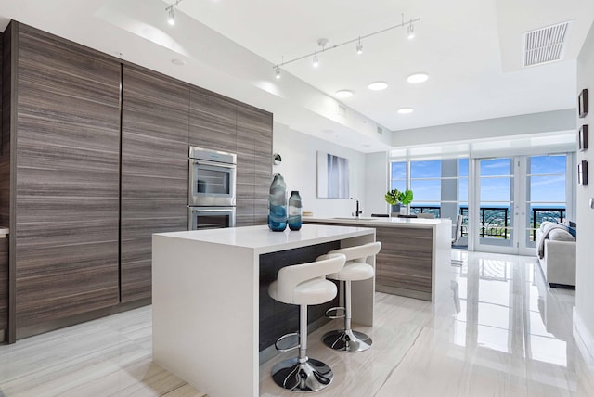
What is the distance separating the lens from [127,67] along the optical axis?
3010mm

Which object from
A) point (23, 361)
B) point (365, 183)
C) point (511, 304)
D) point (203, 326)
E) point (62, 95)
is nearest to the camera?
point (203, 326)

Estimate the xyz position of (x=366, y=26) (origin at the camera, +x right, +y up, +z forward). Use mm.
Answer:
(685, 1705, 3129)

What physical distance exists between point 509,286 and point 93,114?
17.0 feet

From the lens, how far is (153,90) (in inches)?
127

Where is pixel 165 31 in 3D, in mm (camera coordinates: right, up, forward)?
(-1142, 1457, 2748)

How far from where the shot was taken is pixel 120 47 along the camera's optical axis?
2.73m

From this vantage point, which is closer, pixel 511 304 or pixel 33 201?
pixel 33 201

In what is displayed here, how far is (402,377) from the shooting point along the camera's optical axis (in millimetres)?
1979

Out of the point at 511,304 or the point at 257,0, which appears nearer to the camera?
the point at 257,0

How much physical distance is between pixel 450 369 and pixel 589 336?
126 centimetres

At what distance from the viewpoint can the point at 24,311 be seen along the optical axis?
241cm

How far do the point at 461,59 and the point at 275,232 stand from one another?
325 centimetres

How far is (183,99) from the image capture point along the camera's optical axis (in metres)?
3.52

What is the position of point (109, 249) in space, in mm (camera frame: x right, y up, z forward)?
(-1717, -473, 2900)

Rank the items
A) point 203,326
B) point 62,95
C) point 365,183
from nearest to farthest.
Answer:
point 203,326 < point 62,95 < point 365,183

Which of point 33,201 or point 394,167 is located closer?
point 33,201

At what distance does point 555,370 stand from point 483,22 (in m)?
2.97

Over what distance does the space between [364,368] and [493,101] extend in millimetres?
5173

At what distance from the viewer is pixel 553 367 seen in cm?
211

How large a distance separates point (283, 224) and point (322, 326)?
1.13m

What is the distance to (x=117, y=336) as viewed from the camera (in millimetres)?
2553

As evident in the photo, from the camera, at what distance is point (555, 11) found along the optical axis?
89.4 inches
